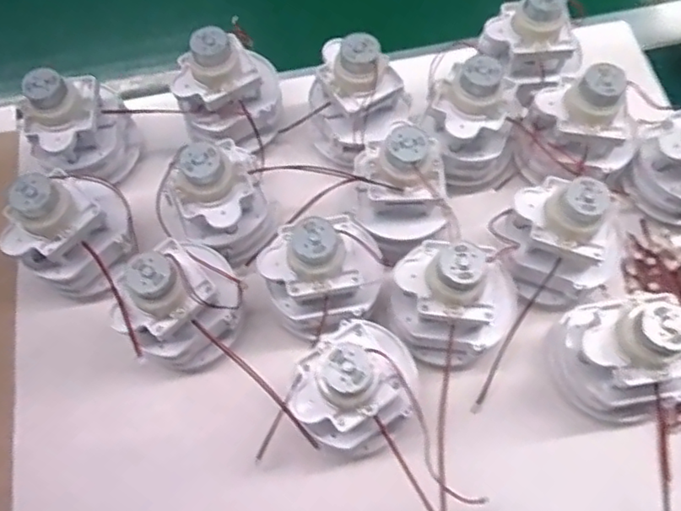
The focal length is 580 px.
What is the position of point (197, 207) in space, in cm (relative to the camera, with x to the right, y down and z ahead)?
(-8.5, -2.9, 34.0)

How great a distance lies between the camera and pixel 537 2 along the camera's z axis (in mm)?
369

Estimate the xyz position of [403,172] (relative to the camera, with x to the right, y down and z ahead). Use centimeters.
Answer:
(3.6, -4.8, 33.5)

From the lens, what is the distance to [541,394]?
0.358 meters

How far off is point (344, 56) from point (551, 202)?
150mm

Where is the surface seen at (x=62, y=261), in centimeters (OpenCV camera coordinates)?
(-16.6, 0.4, 34.2)

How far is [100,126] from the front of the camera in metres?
0.379

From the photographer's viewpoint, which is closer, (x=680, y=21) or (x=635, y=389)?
(x=635, y=389)

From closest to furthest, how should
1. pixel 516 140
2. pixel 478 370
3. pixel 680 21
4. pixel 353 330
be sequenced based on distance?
pixel 353 330, pixel 478 370, pixel 516 140, pixel 680 21

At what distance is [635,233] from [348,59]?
0.221 metres

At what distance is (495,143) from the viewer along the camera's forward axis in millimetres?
378

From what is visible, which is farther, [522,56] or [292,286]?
[522,56]

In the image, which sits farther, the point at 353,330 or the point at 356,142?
the point at 356,142

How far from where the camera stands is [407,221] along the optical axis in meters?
0.364

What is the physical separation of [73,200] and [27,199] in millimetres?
28

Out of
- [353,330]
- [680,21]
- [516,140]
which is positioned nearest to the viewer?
[353,330]

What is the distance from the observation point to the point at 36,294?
1.227 ft

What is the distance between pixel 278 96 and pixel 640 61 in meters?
0.284

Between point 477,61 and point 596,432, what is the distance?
232 mm

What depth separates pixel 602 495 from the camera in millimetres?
339

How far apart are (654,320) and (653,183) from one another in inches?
4.98

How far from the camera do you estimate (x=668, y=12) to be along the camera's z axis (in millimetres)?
471

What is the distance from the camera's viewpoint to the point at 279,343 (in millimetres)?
373
